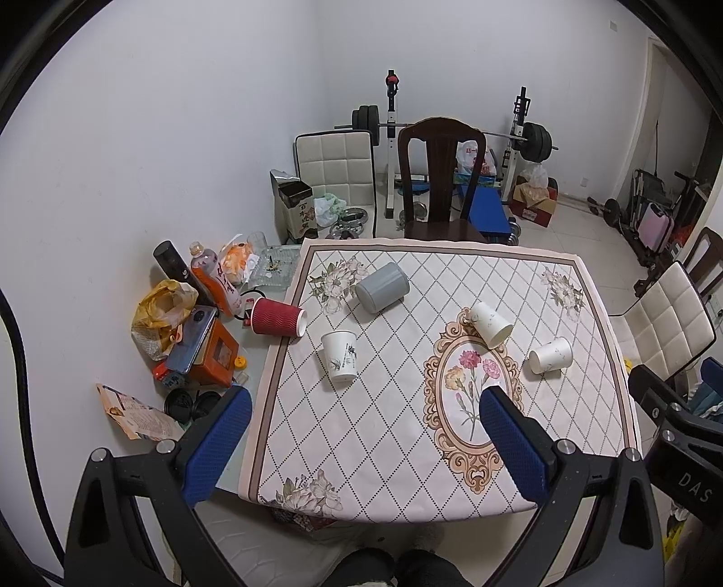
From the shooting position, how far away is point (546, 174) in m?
1.712

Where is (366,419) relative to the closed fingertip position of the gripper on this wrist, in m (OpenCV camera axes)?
(0.006, 0.184, 0.377)

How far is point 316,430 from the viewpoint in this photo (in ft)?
1.634

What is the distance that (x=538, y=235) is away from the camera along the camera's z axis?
1891mm

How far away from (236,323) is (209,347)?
175 mm

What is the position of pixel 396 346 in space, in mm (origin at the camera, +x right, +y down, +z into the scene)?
(74, 88, 598)

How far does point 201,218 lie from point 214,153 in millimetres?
218

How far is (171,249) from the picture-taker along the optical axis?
19.50 inches

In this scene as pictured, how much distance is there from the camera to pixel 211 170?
680 millimetres

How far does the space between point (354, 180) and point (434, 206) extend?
443mm

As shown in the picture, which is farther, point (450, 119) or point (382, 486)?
point (450, 119)

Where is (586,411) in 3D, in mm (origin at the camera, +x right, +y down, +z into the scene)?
(509, 241, 447)

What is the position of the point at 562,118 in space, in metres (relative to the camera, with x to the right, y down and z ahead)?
(1.780, -1.678, 1.549)

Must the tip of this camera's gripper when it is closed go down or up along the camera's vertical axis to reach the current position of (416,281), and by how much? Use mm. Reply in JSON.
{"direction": "up", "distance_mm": 97}

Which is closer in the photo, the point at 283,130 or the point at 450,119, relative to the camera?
the point at 450,119

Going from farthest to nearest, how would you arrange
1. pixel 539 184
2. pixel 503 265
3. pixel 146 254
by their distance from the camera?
pixel 539 184 → pixel 503 265 → pixel 146 254

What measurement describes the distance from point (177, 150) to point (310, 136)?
0.881 meters

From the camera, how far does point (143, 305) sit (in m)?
0.452

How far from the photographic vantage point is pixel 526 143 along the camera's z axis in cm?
158.5

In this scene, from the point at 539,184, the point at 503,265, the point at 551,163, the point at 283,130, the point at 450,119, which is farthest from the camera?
the point at 551,163

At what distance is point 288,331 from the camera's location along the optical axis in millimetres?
589

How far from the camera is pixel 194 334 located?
0.499 meters

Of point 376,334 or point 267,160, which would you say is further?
point 267,160

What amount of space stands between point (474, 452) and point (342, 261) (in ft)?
1.912

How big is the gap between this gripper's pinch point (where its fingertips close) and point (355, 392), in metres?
0.435

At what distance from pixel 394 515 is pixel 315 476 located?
16.3 cm

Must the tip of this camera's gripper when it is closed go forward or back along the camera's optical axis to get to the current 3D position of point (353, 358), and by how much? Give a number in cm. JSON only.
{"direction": "forward", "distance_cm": 40.8}
